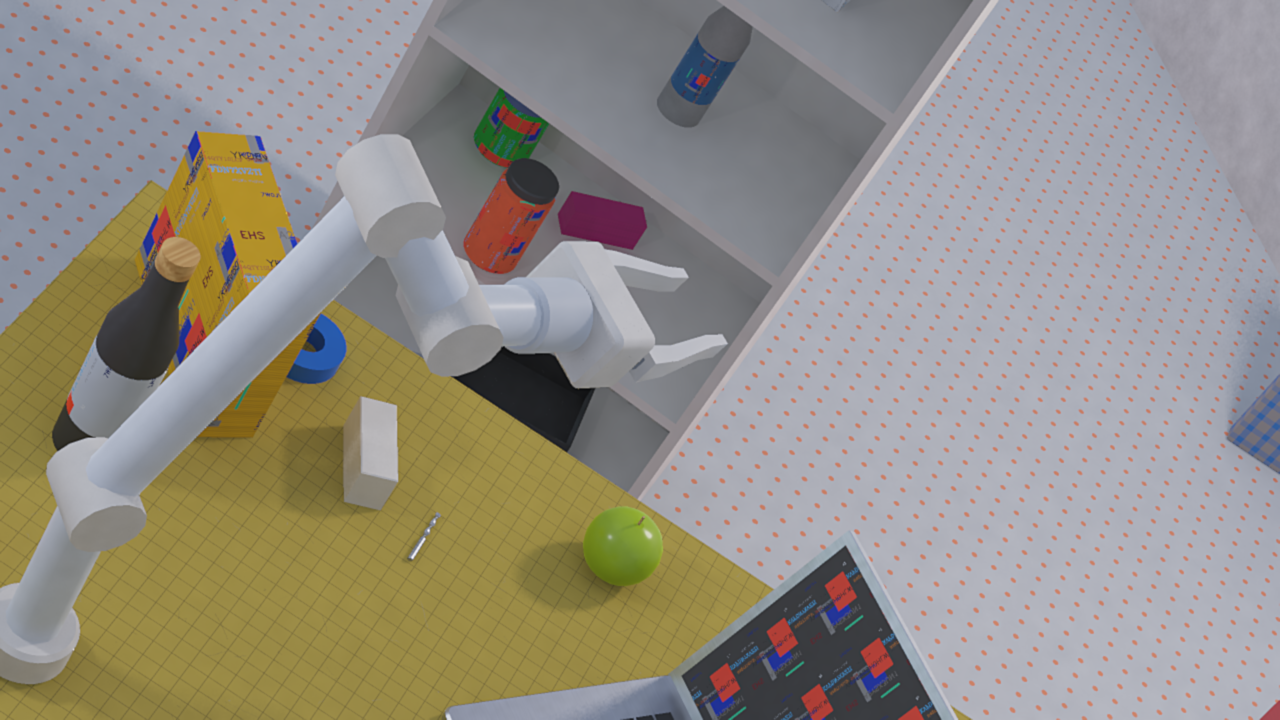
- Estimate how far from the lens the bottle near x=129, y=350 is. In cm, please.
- 213 cm or so.
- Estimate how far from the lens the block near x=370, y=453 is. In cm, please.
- 232 cm or so.
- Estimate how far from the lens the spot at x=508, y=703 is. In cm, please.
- 224 cm or so.
